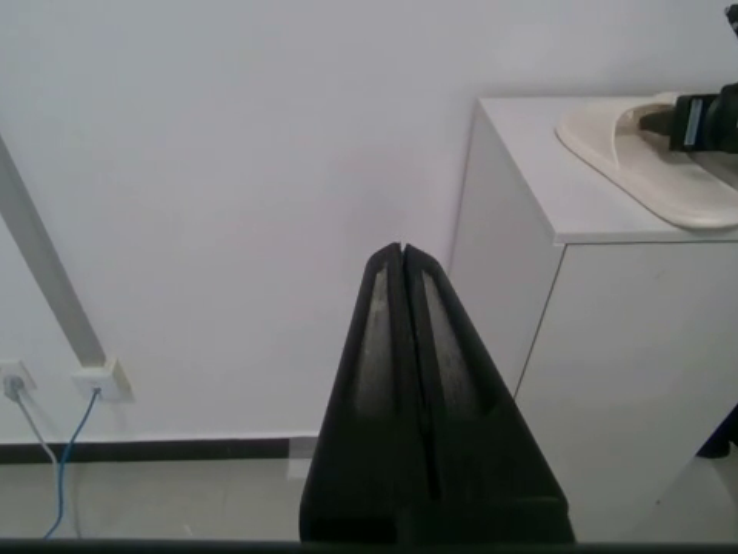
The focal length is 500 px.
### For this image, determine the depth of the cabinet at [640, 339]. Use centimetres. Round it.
approx. 44 centimetres

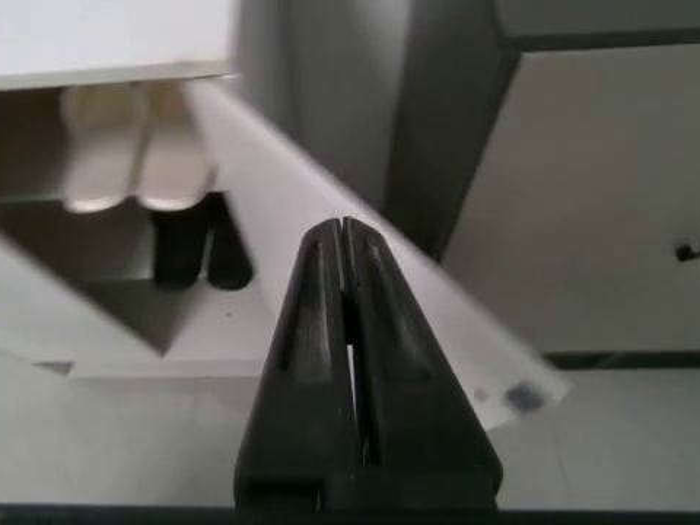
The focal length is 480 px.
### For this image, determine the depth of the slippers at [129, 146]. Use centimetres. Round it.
approx. 52 centimetres

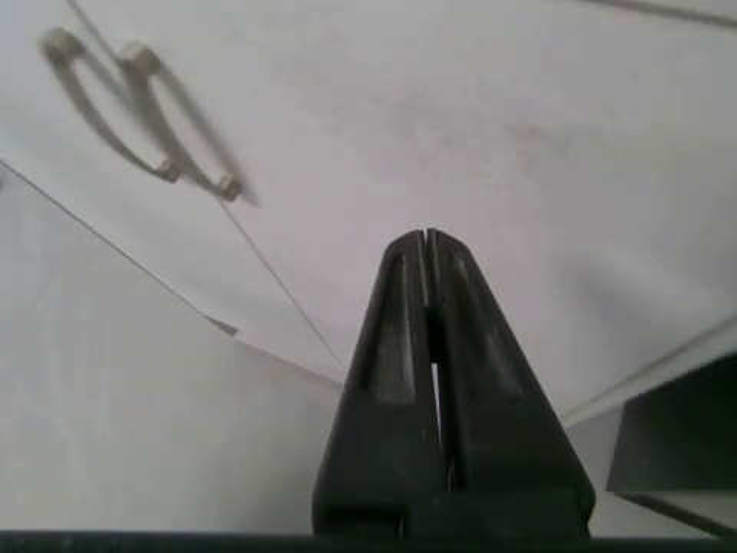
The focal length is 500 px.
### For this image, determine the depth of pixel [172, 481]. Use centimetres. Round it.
approx. 91 centimetres

